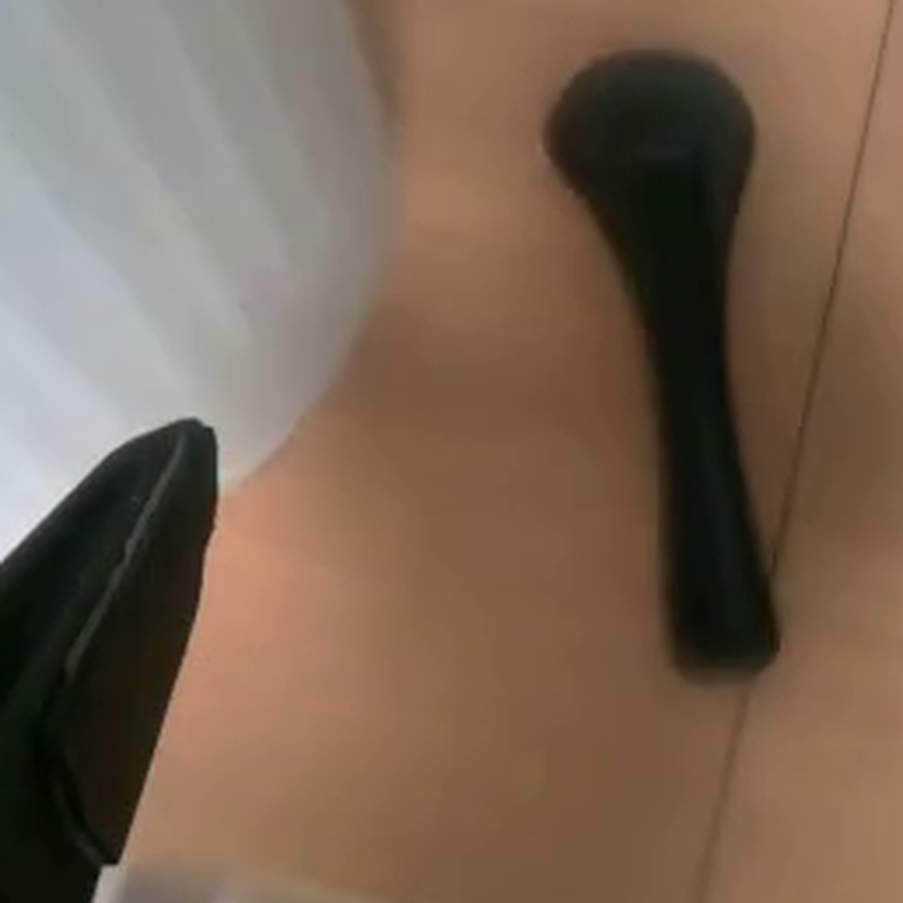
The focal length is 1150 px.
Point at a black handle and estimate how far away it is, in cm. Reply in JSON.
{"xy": [687, 379], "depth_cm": 22.9}
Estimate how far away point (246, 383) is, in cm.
21.9
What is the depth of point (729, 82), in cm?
25.3
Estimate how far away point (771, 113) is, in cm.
25.6
